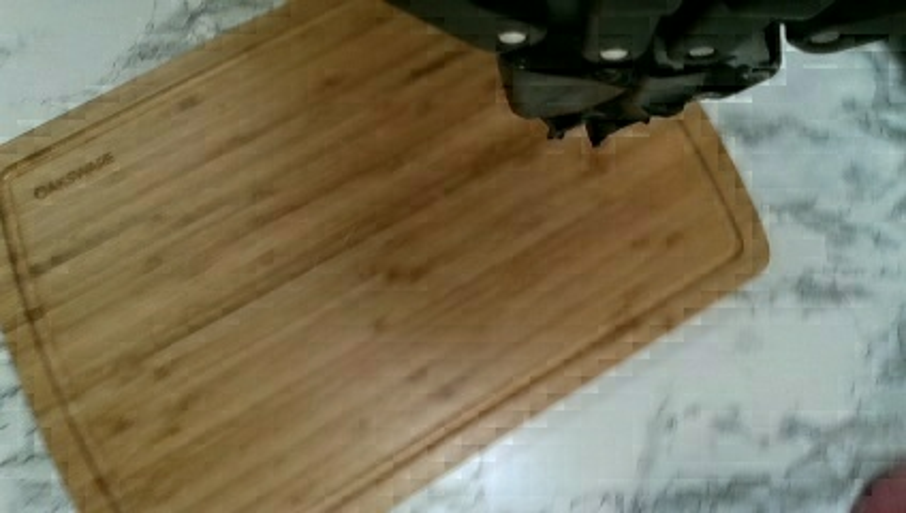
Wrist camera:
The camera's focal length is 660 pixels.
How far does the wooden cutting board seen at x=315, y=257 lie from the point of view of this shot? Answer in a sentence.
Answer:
The depth is 0.385 meters.
